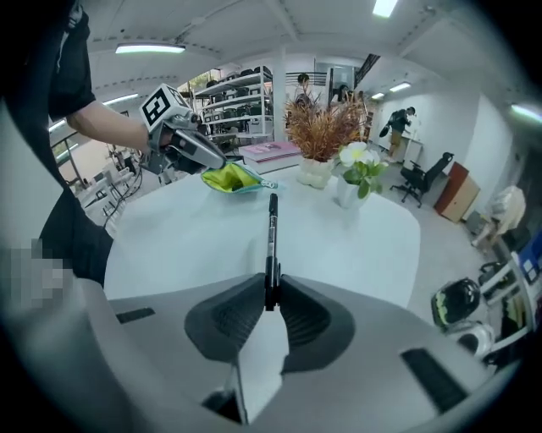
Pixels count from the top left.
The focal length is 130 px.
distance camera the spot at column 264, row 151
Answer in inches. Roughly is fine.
16 inches
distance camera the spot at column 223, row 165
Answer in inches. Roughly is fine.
9 inches
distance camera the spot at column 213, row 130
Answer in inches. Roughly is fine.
119 inches
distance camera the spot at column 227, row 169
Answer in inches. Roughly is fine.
9 inches
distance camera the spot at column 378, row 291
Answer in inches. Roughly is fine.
5 inches
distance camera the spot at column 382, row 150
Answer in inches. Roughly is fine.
102 inches
